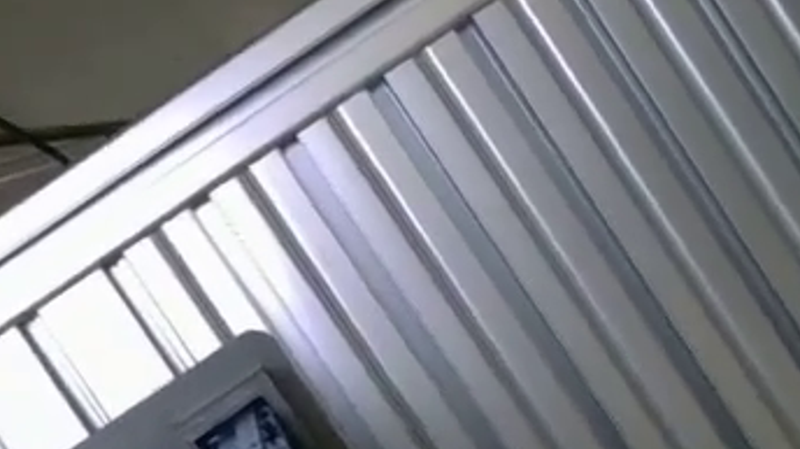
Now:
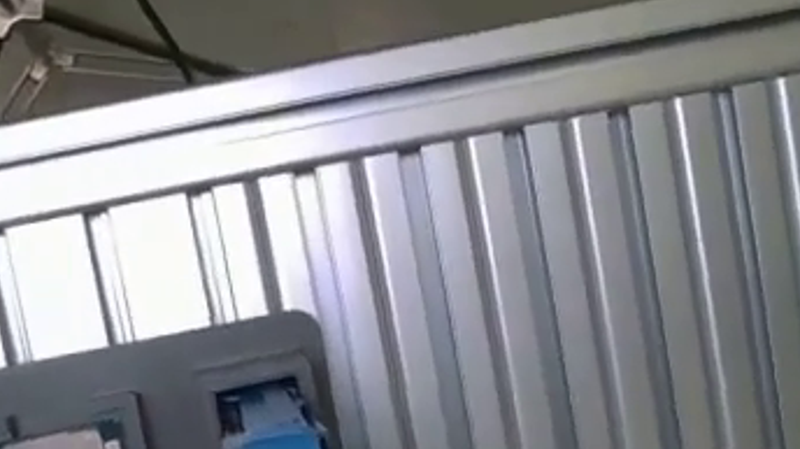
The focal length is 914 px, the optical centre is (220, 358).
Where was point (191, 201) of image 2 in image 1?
[110, 272]
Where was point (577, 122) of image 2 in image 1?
[431, 49]
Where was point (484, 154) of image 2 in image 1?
[358, 114]
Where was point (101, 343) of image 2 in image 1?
[81, 435]
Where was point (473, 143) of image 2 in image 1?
[344, 109]
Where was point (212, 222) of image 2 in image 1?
[136, 283]
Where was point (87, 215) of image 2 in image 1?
[21, 324]
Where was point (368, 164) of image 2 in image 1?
[255, 169]
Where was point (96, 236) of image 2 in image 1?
[38, 339]
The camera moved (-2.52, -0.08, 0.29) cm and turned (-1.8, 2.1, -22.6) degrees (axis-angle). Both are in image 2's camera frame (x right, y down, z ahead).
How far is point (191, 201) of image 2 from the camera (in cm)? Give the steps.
Match in image 1: (110, 272)
Lens distortion: small
Corrected for the turn = (110, 272) rotated by (1.8, -2.1, 22.6) degrees = (124, 201)
Disparity in x = 124 - 191 = -67 px
Pixels from centre = 124 - 220 = -96 px
Depth = (focal length * move right - pixels from centre * move ahead) / disparity = (914 * (-2.52) - (-96) * 0.29) / (-67) = (-2303.28 - (-27.84)) / (-67) = -2275.44 / (-67) = 34.0 cm
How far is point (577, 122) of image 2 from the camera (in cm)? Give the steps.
Match in image 1: (431, 49)
Lens distortion: small
Corrected for the turn = (431, 49) rotated by (1.8, -2.1, 22.6) degrees = (506, 119)
Disparity in x = 506 - 577 = -71 px
Pixels from centre = 506 - 220 = 286 px
Depth = (focal length * move right - pixels from centre * move ahead) / disparity = (914 * (-2.52) - 286 * 0.29) / (-71) = (-2303.28 - 82.94) / (-71) = -2386.22 / (-71) = 33.6 cm
